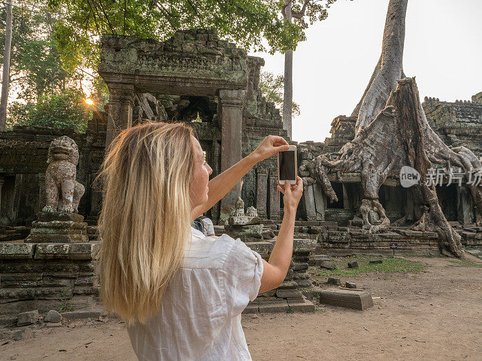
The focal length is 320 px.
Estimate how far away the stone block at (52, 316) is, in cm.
374.6
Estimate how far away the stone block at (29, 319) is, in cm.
365.2
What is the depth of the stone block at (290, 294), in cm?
466.4
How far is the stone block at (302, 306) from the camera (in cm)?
444.9
